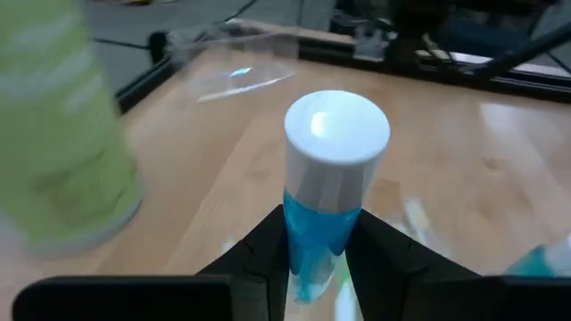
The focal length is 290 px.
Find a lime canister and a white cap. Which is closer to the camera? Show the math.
Lime canister: at (70, 186), depth: about 19.3 cm
White cap: at (337, 128), depth: about 5.7 cm
Compare the depths: 5.7 < 19.3
Closer: white cap
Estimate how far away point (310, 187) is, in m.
0.06
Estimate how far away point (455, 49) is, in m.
1.67
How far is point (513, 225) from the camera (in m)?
0.28
